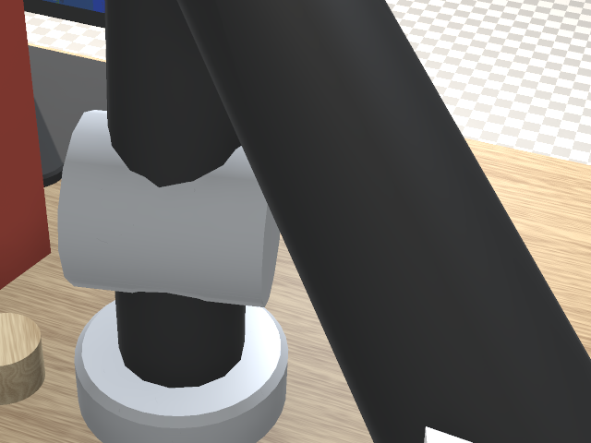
Q1. Is the camera more than 2000 millimeters away from the point at [57, 73]?
a) Yes
b) No
A1. b

Q2. Work out whether the point at [464, 205] or the point at [106, 359] is the more distant one.
a) the point at [464, 205]
b) the point at [106, 359]
A2. b

Q3. Which is the more faraway one, the point at [530, 321] or the point at [268, 410]?
a) the point at [268, 410]
b) the point at [530, 321]
A3. a

